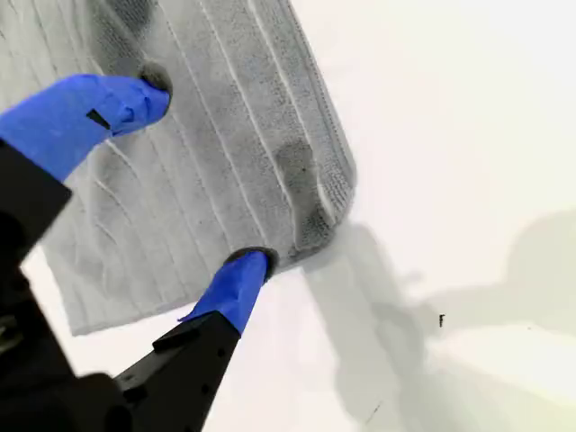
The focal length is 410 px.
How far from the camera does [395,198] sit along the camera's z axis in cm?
14.6

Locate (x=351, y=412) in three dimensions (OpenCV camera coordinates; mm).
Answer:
(24, 80, 165)

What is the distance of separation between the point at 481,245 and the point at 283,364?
98 millimetres

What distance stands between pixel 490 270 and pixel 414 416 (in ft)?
0.205

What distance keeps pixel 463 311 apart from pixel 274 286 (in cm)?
7.7

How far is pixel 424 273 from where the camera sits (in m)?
0.144

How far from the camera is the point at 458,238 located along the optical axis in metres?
0.137

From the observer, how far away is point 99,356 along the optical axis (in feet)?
0.857

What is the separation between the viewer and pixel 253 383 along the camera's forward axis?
19.2cm

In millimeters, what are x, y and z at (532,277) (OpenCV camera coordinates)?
(76, 19, 128)

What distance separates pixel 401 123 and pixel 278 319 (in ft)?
0.320

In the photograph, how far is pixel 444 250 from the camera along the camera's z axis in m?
0.140

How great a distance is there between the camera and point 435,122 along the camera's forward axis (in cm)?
13.6

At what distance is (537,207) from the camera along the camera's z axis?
0.411ft

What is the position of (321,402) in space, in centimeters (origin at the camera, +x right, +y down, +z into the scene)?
(1.3, 7.9, 17.2)

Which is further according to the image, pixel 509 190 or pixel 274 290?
pixel 274 290

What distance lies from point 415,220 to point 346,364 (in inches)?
2.56

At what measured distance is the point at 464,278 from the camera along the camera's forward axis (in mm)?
138

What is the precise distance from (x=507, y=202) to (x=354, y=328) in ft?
0.238
